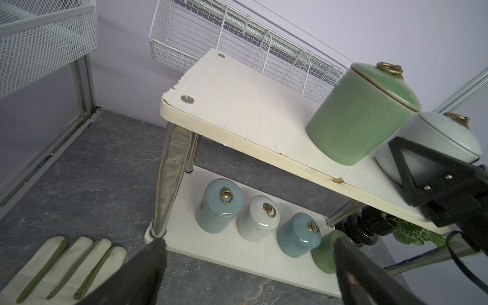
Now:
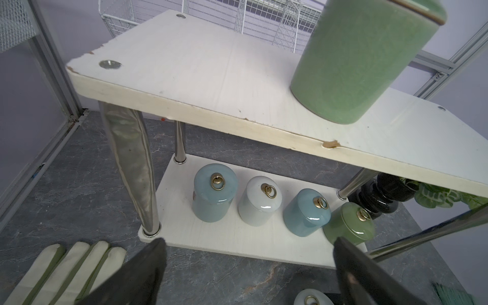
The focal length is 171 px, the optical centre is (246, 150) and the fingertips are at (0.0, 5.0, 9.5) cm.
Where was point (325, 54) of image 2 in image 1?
[337, 113]
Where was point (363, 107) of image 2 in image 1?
[361, 155]
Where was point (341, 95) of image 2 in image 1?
[346, 144]
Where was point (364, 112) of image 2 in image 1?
[361, 158]
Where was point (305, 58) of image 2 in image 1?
[321, 110]
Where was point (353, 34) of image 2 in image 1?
[358, 106]
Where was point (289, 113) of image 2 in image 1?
[308, 152]
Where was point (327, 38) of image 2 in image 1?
[339, 102]
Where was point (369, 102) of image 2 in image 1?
[366, 152]
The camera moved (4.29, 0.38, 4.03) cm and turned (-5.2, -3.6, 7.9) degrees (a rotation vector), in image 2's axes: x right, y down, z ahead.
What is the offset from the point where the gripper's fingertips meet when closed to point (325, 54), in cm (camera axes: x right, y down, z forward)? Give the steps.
In image 1: (337, 113)
Lens distortion: small, but non-square pixels can throw off triangulation
Depth by eye: about 13.4 cm
Right of the camera: about 6.2 cm
Down from the camera: about -7.0 cm
From the fingertips = (right, down, depth) - fingertips = (6.2, -7.0, 13.4) - (0.0, 5.0, 9.5) = (6.2, -12.0, 3.9) cm
Between the fingers? no
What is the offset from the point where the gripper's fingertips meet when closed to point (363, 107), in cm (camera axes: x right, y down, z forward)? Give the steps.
In image 1: (361, 155)
Lens distortion: small, but non-square pixels can throw off triangulation
Depth by eye: about 14.8 cm
Right of the camera: about 10.1 cm
Down from the camera: about -3.5 cm
From the fingertips = (right, down, depth) - fingertips = (10.1, -3.5, 14.8) - (0.0, 5.0, 9.5) = (10.1, -8.5, 5.3) cm
Between the fingers? no
